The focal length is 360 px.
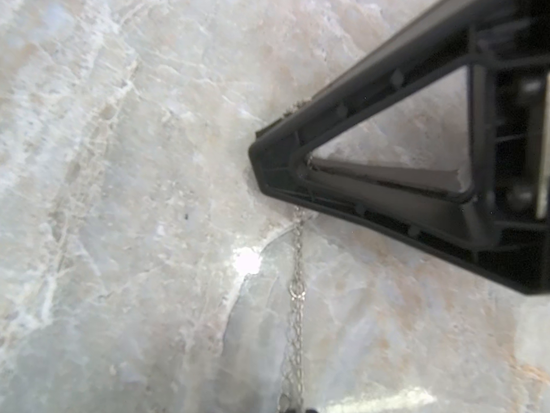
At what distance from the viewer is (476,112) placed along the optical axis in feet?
0.244

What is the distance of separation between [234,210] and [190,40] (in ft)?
0.187

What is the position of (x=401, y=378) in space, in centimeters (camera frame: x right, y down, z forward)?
(3.9, 4.9, 10.3)

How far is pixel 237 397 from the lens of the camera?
0.316 ft

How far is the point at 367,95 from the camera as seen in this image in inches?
3.29

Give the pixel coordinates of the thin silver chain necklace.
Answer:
(296, 316)

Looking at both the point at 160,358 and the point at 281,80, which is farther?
the point at 281,80

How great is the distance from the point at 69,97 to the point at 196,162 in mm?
41

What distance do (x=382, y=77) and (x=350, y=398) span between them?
82mm

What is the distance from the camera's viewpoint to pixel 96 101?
0.373 ft

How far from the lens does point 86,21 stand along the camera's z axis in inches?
4.73

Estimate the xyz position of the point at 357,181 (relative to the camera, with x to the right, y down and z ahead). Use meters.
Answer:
(0.024, -0.006, 0.101)

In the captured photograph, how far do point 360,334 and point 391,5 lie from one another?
0.389ft

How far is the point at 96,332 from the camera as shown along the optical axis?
0.096 metres

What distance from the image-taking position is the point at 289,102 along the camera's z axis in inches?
4.84

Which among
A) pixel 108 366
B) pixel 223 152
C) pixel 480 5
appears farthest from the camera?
pixel 223 152

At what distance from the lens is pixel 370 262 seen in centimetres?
11.2
